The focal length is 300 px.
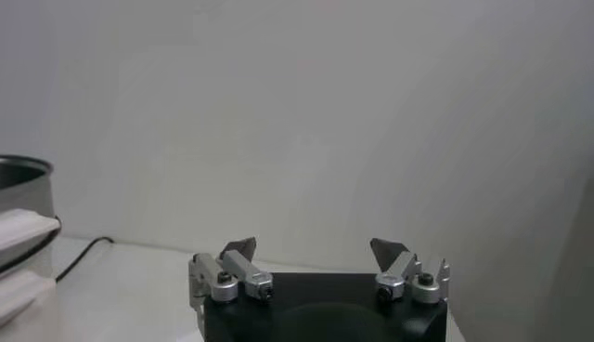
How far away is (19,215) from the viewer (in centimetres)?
27.2

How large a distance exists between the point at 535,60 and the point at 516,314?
0.466m

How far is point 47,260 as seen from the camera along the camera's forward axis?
0.327 meters

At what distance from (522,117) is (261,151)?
453 mm

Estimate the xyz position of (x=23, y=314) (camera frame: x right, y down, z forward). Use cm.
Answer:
(-27.6, 14.1, 30.2)

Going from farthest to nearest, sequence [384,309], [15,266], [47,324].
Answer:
1. [47,324]
2. [15,266]
3. [384,309]

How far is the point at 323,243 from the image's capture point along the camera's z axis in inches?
23.41

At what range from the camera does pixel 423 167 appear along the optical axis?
541 mm

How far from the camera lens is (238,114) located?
0.562m

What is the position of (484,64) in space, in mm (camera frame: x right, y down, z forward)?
(301, -176, 495)

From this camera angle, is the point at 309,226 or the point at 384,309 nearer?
the point at 384,309

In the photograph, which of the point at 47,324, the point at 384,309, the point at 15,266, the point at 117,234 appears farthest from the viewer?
the point at 117,234

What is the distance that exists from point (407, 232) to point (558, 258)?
273mm

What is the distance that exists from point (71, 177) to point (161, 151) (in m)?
0.217

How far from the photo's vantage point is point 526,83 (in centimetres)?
49.3

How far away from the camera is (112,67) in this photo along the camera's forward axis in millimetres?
577

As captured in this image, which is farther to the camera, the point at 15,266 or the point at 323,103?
the point at 323,103

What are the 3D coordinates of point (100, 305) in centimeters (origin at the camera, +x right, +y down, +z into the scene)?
(-30.2, 20.0, 45.4)

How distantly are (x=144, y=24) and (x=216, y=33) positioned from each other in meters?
0.140

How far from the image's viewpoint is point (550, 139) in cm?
50.8

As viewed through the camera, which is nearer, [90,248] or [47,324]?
[47,324]

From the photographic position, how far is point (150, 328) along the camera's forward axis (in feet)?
1.371

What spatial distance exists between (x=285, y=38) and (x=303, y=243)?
1.242 ft
